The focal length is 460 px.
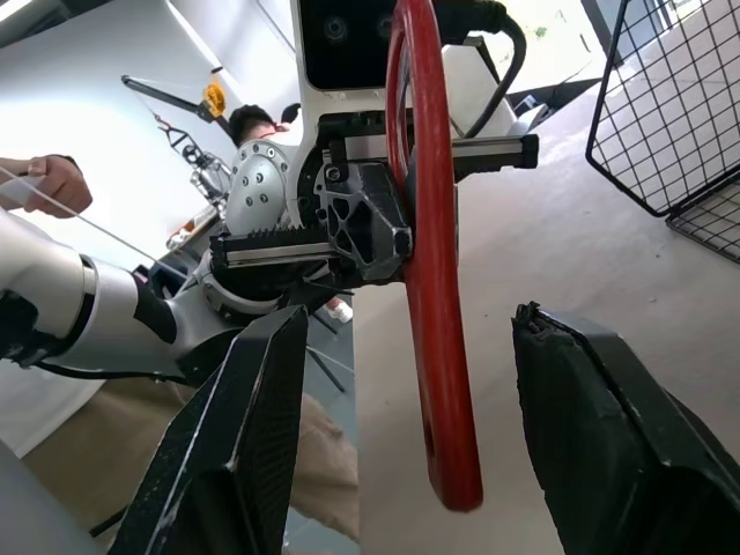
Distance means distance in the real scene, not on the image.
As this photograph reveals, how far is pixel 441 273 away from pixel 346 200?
63 millimetres

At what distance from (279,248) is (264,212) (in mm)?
112

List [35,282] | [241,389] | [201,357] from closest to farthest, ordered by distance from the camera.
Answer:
[241,389] < [35,282] < [201,357]

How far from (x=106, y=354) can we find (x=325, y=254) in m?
0.185

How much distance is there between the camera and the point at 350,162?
0.481ft

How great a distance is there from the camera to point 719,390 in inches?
7.71

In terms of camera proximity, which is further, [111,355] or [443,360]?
[111,355]

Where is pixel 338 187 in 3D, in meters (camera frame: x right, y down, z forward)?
(-0.008, -0.027, 0.138)

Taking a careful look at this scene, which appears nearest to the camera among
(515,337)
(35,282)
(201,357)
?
(515,337)

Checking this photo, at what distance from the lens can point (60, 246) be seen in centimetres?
26.1

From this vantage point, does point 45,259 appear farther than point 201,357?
No

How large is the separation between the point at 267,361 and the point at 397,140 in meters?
0.060

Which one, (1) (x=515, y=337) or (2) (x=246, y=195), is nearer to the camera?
(1) (x=515, y=337)

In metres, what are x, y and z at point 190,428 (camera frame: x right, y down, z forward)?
(-0.024, 0.021, 0.064)

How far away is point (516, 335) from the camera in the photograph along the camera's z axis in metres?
0.092

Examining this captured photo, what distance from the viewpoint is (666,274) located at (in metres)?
0.263

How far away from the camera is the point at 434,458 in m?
0.074

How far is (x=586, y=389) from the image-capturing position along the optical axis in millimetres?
68

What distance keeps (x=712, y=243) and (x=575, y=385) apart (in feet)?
0.828

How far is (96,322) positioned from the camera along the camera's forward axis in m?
0.259

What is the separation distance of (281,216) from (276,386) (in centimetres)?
19.5

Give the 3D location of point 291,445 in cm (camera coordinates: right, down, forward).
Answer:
(-1.3, 3.0, 8.2)

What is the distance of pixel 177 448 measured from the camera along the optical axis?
6.1 centimetres
